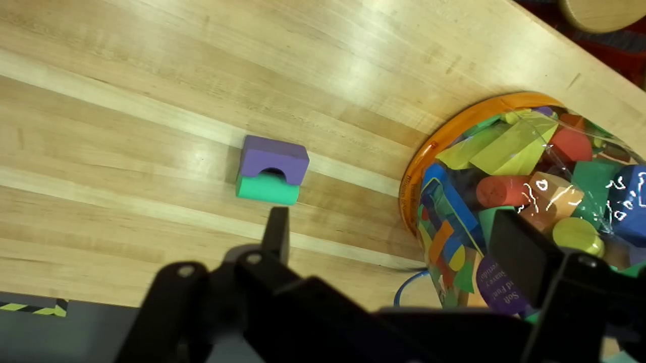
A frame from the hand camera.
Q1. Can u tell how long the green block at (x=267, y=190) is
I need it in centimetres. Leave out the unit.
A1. 7.7

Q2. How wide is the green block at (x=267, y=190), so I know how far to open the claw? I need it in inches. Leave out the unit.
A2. 1.4

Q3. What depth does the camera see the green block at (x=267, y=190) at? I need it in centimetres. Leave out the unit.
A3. 45.0

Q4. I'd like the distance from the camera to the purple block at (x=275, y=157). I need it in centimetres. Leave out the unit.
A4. 42.8

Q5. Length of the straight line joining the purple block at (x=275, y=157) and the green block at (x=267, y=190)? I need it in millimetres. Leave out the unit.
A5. 47

